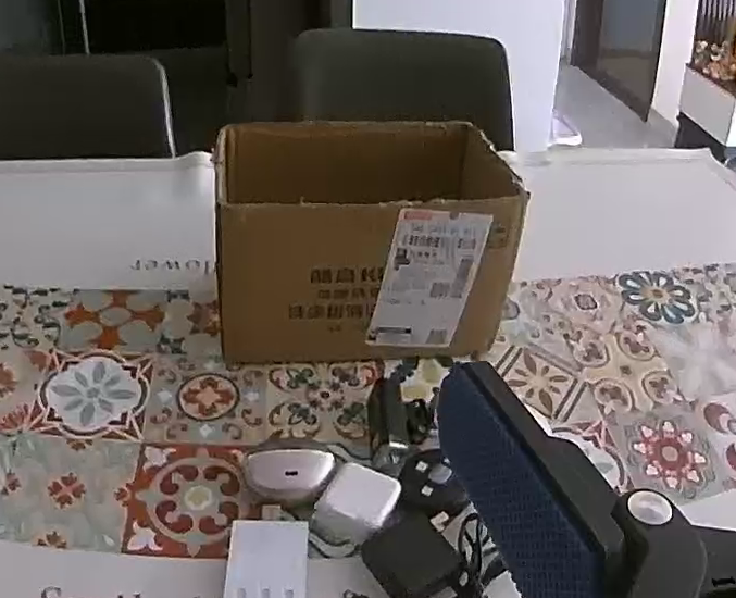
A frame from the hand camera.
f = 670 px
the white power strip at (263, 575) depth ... 382 millimeters
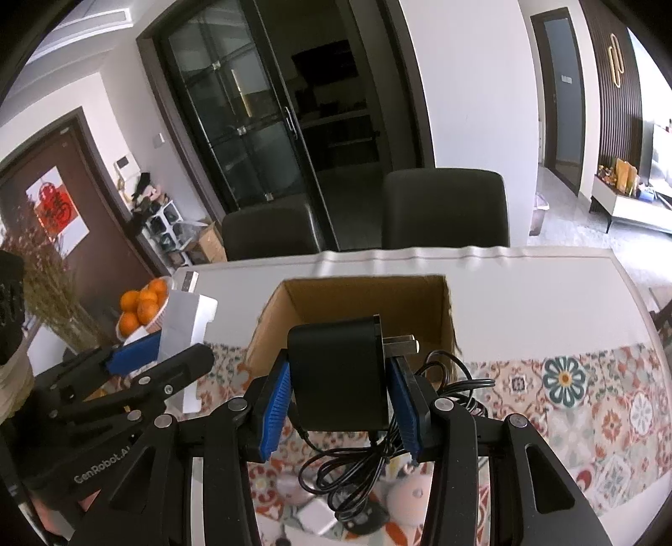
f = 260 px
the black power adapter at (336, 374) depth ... 105 millimeters
